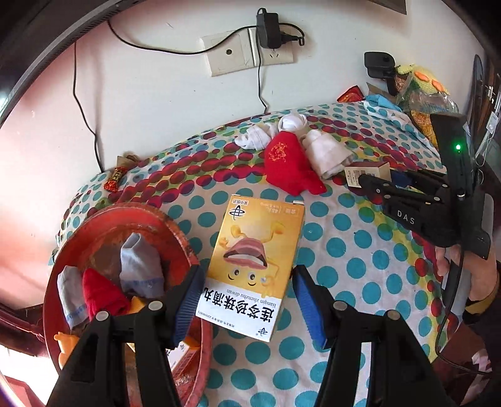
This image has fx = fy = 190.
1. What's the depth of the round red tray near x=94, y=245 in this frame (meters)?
0.251 m
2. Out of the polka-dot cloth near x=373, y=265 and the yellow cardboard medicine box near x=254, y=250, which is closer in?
the yellow cardboard medicine box
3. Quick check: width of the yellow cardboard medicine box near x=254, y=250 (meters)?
0.047 m
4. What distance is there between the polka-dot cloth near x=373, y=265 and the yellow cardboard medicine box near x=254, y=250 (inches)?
6.3 in
